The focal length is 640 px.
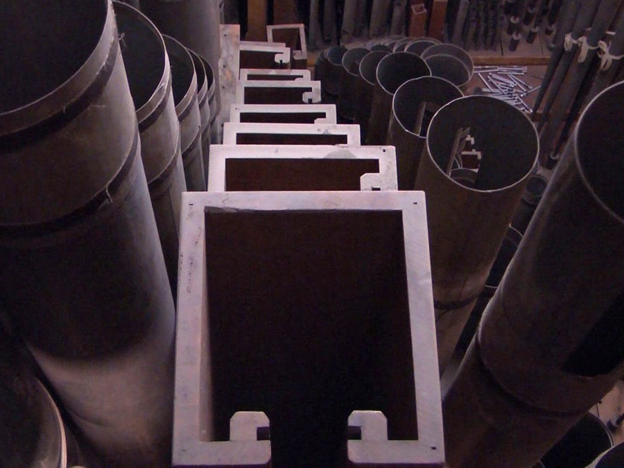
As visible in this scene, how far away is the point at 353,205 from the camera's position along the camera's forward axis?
4.87 ft

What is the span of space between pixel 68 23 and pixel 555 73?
4304mm

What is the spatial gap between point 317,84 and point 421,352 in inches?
95.8

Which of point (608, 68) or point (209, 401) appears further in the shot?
point (608, 68)

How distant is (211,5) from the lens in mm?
2761

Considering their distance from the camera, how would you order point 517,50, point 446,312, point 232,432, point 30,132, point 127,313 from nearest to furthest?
point 30,132 < point 232,432 < point 127,313 < point 446,312 < point 517,50

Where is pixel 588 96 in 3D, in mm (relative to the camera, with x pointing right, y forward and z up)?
(1881, 4377, 934)

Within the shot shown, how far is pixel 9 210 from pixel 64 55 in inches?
15.7

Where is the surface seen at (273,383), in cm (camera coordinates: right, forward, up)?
(-13, 210, -49)

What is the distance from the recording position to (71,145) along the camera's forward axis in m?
1.06

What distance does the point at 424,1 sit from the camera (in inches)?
221

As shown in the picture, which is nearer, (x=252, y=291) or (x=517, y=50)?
(x=252, y=291)

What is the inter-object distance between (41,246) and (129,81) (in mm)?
1008

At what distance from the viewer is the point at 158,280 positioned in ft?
5.29

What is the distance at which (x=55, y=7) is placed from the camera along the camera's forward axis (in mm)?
1265

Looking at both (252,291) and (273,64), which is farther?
(273,64)

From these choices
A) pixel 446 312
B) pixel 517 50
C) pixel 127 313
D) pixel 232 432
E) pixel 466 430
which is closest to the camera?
pixel 232 432

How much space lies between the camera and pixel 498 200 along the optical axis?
2.02 metres

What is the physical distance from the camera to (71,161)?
3.57 feet

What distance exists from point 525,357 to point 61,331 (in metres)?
1.08

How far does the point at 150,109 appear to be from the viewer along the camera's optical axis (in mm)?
1665

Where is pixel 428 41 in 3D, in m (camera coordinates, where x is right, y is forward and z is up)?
(0.80, 4.42, 1.32)

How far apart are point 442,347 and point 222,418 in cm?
139
